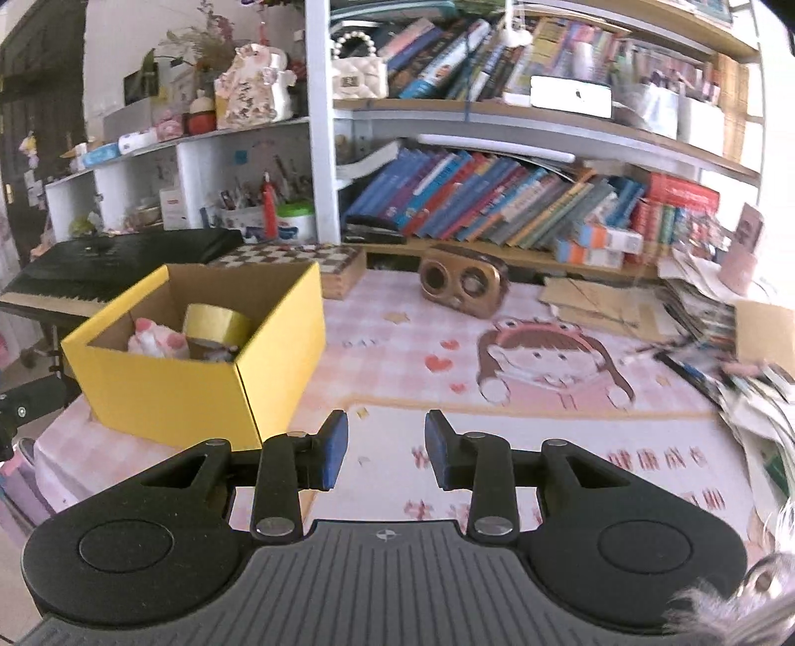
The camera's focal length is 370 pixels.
gripper aperture needed for the wooden retro speaker? Measure in centimetres. Format: JSON Answer: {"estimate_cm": 9}
How long is the wooden retro speaker at its longest point? Measure in centimetres. Format: JSON Answer: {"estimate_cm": 14}
Which is closest to the camera between the wooden retro speaker and the yellow box? Format: JSON Answer: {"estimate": "yellow box"}
